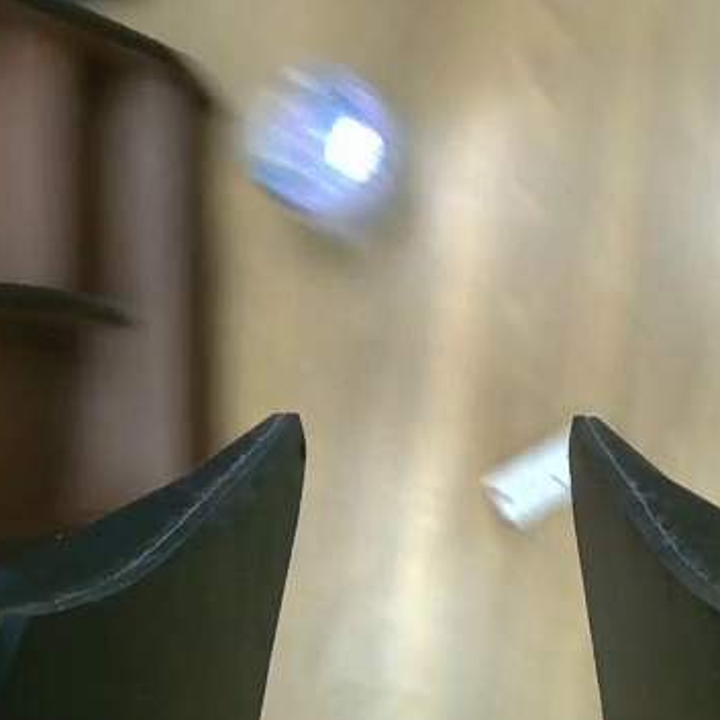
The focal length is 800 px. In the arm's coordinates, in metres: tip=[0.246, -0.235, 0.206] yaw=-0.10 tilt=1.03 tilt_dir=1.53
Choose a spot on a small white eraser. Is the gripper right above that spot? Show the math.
Small white eraser: at (529, 488)
Going straight down, the gripper lands at: (500, 445)
Gap right in the picture ≈ 0.012 m
Gap up in the picture ≈ -0.017 m
Picture right, in the arm's axes = (cos(yaw), sin(yaw)) = (cos(-0.10), sin(-0.10)) = (0.995, -0.100)
Picture up, in the arm's axes = (-sin(yaw), cos(yaw)) = (0.100, 0.995)
Move = gap right × picture right + gap up × picture up = 0.012 × (0.995, -0.100) + (-0.017) × (0.100, 0.995) = (0.010, -0.018) m
Target = tip + move = (0.246, -0.235) + (0.010, -0.018) = (0.256, -0.253) m
Length of the move = √(0.010² + (-0.018)²) = 0.021 m
Lined up (within 0.02 m)? 0.021 ≥ 0.02, so no
